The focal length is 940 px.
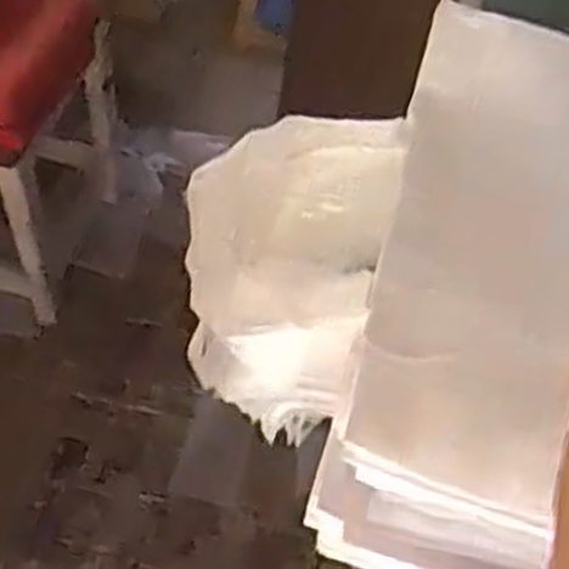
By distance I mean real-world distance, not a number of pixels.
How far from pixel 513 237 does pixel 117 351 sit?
100.2 cm

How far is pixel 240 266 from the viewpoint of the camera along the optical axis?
62.2cm

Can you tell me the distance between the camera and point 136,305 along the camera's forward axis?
1.541 metres

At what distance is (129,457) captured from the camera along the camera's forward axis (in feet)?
4.761

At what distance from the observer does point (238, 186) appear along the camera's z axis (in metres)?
0.639

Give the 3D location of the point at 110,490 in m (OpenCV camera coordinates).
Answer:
(-0.268, 0.315, 1.426)

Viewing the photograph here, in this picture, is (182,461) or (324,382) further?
(182,461)

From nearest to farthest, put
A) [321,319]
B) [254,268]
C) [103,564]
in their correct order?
[321,319] → [254,268] → [103,564]

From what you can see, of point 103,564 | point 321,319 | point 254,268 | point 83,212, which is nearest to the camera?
point 321,319

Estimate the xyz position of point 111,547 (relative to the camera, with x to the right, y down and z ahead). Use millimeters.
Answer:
(-259, 391, 1387)

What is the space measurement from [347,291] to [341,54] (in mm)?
1266

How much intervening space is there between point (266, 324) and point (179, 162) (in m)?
1.137

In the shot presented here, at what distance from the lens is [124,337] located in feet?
5.038

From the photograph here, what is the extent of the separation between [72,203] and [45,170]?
0.273 ft

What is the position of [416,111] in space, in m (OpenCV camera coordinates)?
(0.085, -0.114, 0.635)

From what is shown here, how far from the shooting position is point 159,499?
1421 mm

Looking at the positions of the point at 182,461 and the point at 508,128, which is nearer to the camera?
the point at 508,128

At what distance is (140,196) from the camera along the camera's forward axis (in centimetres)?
170.7

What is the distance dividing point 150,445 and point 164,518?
0.383 feet

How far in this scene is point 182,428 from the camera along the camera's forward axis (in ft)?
4.826

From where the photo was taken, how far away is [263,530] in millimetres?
1390

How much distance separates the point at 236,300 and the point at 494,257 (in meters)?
0.169
